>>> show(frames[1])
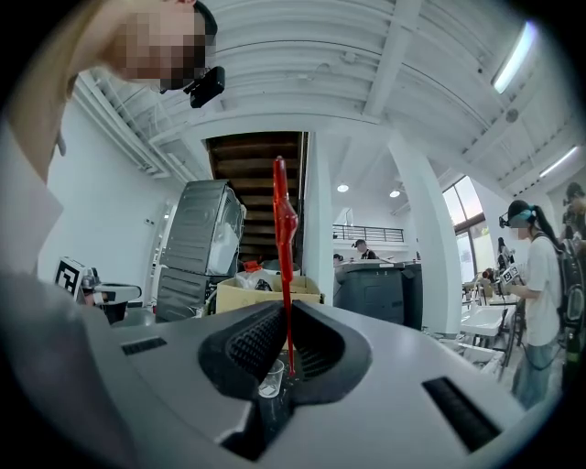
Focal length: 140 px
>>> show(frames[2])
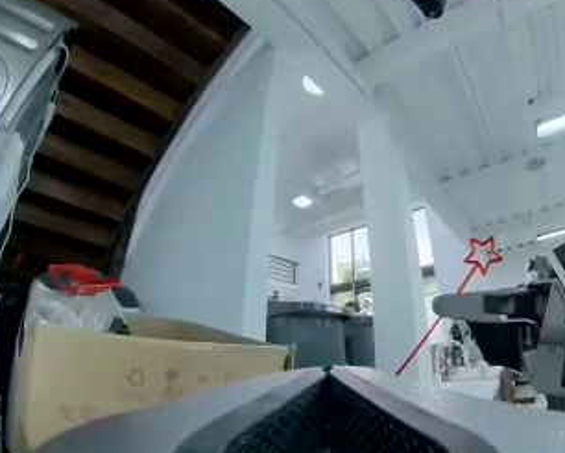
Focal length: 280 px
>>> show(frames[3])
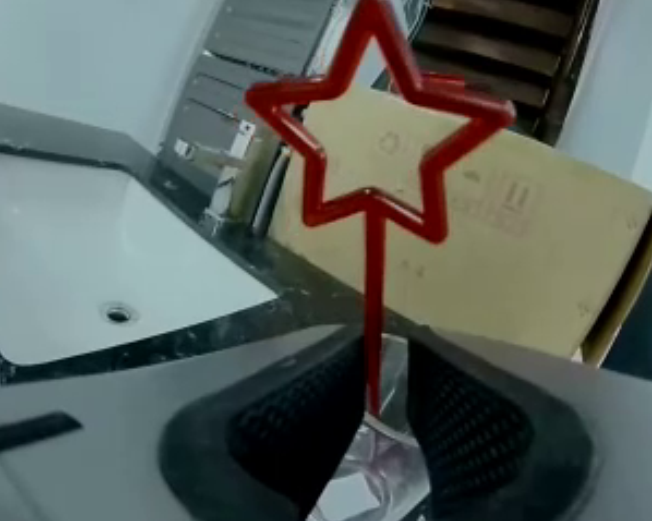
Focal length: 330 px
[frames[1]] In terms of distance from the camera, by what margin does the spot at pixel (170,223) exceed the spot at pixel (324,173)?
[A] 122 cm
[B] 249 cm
A
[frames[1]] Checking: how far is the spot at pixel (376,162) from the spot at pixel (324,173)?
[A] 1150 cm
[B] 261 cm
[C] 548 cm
B
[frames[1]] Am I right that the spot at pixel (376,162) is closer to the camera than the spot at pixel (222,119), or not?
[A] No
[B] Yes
A
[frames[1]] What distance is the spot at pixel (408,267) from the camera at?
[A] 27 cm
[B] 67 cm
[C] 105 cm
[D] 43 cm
C
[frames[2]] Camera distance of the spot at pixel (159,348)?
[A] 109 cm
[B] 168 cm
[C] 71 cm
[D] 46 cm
D
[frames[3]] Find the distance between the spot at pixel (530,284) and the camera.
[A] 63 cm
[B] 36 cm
B
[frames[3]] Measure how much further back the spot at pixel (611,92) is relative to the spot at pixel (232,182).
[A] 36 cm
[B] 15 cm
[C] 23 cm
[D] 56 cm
B
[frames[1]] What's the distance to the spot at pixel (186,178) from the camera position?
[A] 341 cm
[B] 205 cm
B
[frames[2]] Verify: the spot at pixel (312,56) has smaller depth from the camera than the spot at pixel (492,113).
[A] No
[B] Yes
B
